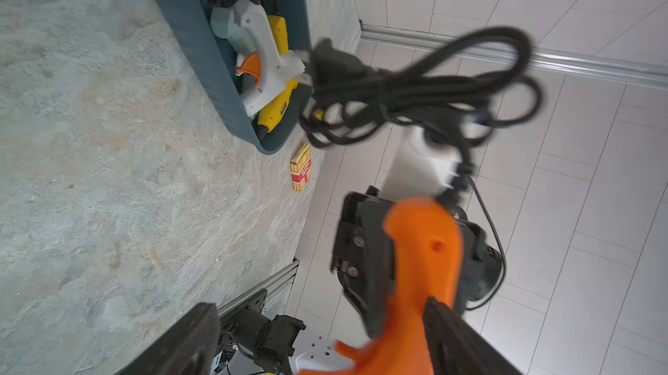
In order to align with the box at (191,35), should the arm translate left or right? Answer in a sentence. In the photo, the box at (191,35) is found to the left of the gripper.
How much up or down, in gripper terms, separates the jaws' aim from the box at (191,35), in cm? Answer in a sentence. To bring the jaws onto the box at (191,35) vertically in the wrist view, the gripper should travel 8.7 cm up.
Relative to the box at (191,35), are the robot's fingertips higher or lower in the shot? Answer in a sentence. The robot's fingertips are lower in the shot.
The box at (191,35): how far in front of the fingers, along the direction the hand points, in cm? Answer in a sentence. The axial distance from the jaws to the box at (191,35) is 18.3 cm.
